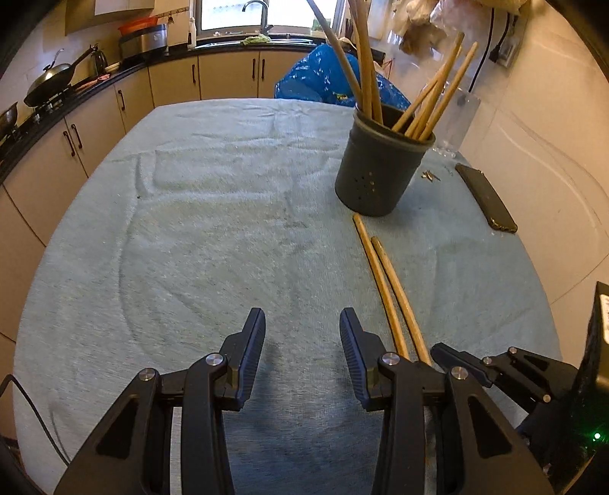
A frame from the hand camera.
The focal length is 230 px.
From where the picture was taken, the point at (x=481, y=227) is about 10.6 inches away.
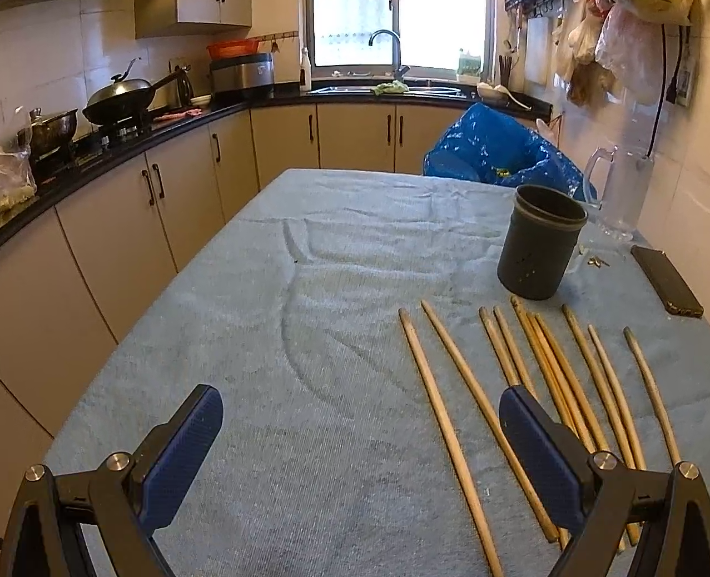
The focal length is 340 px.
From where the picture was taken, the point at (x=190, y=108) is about 54.1 inches away.
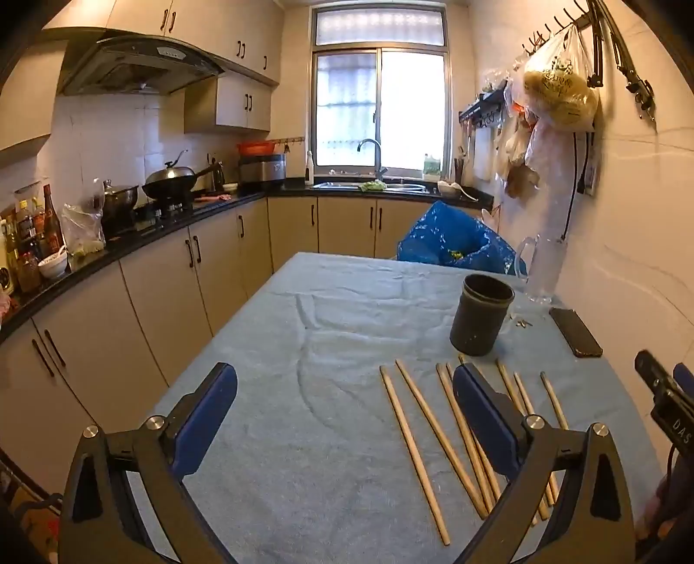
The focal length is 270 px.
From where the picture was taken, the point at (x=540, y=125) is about 21.2 inches away.
